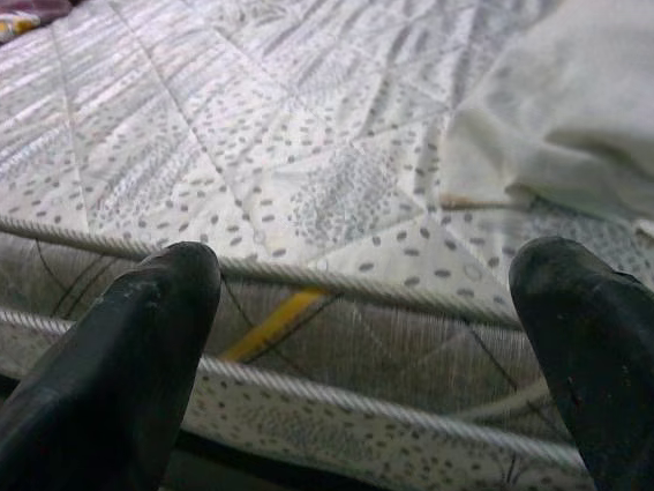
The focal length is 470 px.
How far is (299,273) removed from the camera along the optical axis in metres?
0.264

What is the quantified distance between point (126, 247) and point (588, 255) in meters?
0.277

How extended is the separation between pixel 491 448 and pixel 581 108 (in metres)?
0.192

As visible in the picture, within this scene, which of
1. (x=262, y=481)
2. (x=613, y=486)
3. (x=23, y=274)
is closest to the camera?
(x=613, y=486)

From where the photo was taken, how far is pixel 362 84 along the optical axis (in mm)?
434

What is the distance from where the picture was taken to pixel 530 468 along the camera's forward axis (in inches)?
10.32

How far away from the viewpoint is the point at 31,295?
1.098 ft

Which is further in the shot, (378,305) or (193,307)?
(378,305)

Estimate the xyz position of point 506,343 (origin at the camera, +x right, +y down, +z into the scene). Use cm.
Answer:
(8.9, 4.9, 23.2)

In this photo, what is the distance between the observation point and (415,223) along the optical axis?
286 millimetres

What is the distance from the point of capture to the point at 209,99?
1.460 ft

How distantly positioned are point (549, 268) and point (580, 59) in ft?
0.709

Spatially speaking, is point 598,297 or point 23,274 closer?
point 598,297

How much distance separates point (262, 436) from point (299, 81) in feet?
1.044

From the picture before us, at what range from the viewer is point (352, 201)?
0.308 metres

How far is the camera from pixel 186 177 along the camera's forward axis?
1.158 feet

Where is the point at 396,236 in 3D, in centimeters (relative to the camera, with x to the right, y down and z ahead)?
(4.1, -0.6, 28.0)

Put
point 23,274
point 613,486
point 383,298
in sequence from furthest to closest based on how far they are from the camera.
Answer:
point 23,274 → point 383,298 → point 613,486

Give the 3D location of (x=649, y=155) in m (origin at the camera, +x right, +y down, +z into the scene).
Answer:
(0.160, -0.045, 0.228)

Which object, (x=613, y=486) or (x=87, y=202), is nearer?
(x=613, y=486)

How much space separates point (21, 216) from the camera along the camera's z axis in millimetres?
342

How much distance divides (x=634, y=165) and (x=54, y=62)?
0.629m

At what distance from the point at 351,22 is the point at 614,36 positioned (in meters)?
0.383
